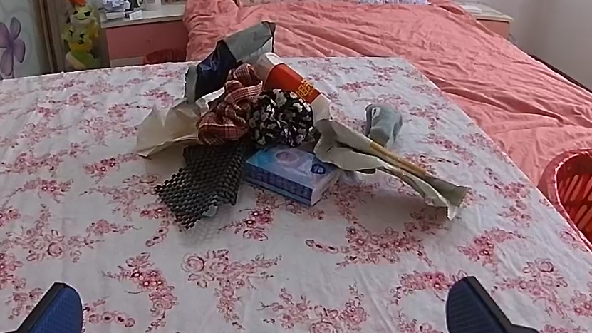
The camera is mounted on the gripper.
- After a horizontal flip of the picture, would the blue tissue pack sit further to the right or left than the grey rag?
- Right.
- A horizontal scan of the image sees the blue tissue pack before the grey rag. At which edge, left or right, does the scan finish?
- Right.
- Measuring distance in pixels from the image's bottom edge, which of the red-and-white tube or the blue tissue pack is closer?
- The blue tissue pack.
